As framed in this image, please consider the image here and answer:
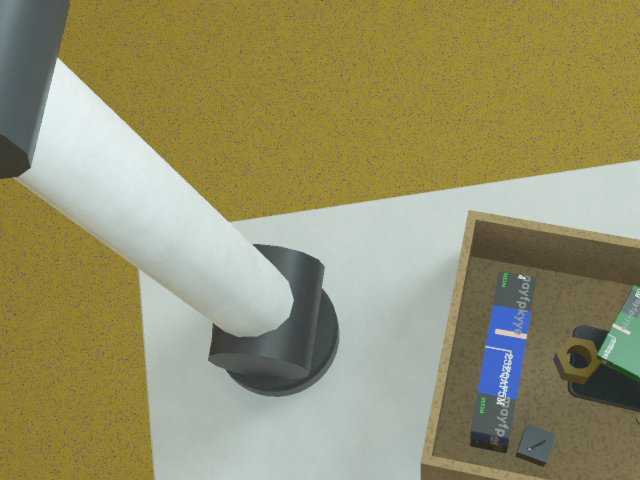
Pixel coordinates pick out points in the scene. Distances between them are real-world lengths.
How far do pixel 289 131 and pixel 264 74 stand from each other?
0.133 m

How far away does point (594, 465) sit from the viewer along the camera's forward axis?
3.795 ft

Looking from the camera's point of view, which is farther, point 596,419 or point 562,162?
point 562,162

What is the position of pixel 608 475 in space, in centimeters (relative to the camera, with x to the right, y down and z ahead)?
(29.6, 24.2, 115.2)

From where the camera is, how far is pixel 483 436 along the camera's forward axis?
110.1 centimetres

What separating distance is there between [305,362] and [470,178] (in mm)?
1034

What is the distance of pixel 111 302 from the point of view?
6.732 ft

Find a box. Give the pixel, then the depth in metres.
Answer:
(502, 362), 1.109 metres

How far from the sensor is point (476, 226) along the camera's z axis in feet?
3.776

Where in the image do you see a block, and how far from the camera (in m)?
(531,440), 1.140 m

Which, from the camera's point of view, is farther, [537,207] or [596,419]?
[537,207]

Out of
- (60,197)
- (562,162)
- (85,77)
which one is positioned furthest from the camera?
(85,77)

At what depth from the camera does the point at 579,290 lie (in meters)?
1.219

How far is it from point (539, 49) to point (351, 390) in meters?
1.146

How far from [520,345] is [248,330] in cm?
27.1

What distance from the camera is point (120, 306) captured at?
204.8cm

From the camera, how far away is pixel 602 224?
1245mm

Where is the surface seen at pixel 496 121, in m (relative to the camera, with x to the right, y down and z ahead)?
(0.332, -0.223, 2.106)

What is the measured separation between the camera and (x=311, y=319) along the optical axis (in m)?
1.122
